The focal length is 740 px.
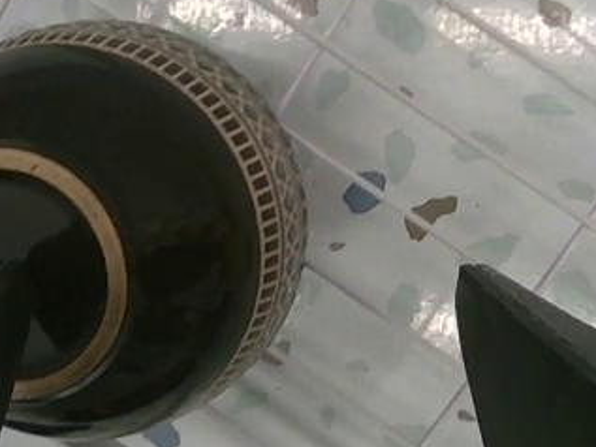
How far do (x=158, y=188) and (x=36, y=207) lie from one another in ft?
0.081

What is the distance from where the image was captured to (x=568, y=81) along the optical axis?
0.750 ft

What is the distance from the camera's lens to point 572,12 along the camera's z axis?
0.736ft

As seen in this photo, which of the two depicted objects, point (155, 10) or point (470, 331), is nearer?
point (470, 331)

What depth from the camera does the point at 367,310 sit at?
0.822 feet

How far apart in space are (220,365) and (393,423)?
0.336ft

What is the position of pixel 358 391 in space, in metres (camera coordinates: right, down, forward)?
(0.020, 0.057, 0.256)

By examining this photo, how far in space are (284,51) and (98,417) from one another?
128mm

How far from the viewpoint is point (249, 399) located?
0.262 metres

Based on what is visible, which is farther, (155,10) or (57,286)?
(155,10)

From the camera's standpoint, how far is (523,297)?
0.122 metres

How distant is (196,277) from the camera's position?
0.520 feet

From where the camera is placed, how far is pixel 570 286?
0.241m

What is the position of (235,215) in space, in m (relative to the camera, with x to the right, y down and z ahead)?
(-0.014, -0.002, 0.164)

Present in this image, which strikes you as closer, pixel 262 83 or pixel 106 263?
pixel 106 263

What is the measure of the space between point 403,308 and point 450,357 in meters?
0.023

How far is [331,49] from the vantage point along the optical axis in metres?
0.236
